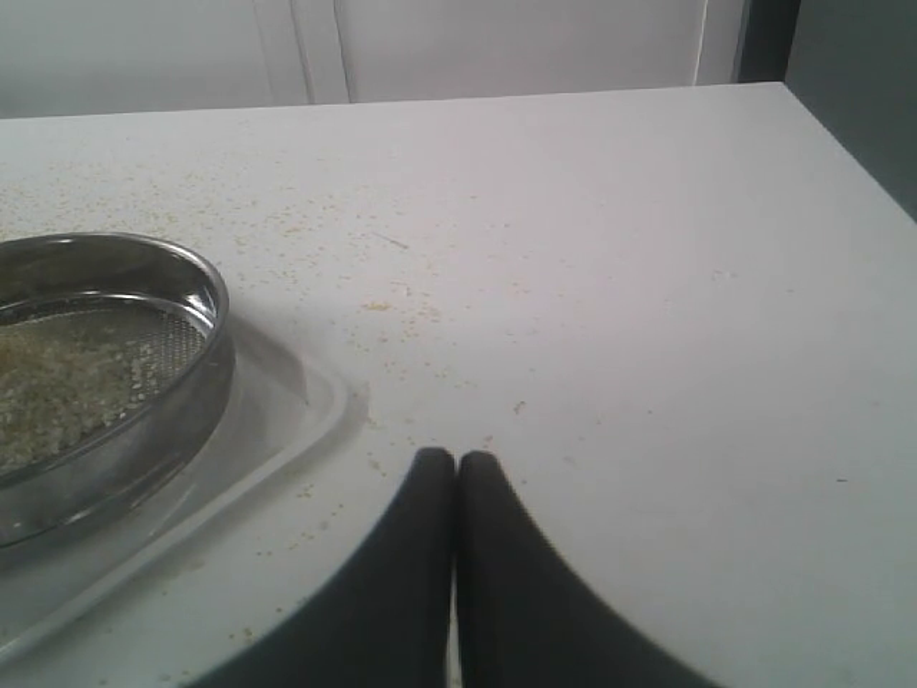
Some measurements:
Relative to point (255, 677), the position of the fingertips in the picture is higher.
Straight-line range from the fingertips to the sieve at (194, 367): 213 millimeters.
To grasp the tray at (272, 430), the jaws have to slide left.
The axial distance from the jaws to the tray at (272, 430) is 195 millimeters.
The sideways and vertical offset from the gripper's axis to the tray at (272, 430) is 84 millimeters to the left and 98 millimeters down.
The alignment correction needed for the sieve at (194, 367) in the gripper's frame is 109 millimeters to the left and 55 millimeters down.
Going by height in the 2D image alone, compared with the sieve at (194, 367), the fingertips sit lower.
